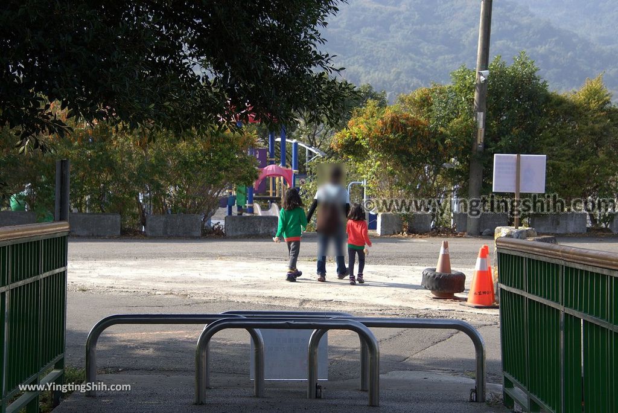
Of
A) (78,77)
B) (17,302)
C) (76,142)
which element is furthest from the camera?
(76,142)

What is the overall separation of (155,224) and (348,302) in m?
10.9

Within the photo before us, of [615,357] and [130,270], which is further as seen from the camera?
[130,270]

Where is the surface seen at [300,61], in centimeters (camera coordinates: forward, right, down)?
(691, -8, -137)

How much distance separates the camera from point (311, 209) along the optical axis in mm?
12758

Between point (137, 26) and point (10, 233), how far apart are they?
2250 millimetres

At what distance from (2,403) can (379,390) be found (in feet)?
9.62

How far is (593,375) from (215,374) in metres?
3.79

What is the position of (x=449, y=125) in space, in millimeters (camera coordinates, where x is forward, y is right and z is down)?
(22531, 4331, -2495)

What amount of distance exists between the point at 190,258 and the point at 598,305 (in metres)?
12.9

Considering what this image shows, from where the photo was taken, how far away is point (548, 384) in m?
4.63

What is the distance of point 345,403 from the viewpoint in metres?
5.54

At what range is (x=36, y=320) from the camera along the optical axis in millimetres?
4910

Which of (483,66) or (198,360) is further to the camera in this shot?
(483,66)

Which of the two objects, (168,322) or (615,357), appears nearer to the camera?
(615,357)

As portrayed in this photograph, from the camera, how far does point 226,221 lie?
20.7 metres

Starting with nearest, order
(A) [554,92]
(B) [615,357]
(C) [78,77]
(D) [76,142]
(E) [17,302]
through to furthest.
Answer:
1. (B) [615,357]
2. (E) [17,302]
3. (C) [78,77]
4. (D) [76,142]
5. (A) [554,92]

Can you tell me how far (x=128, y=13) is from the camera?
6207mm

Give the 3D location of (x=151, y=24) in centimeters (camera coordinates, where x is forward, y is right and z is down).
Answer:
(595, -128, -148)

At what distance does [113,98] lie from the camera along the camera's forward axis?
18.0 feet

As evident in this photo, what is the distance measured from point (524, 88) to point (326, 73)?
57.2 ft

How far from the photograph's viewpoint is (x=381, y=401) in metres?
5.65

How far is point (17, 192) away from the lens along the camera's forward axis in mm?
19641
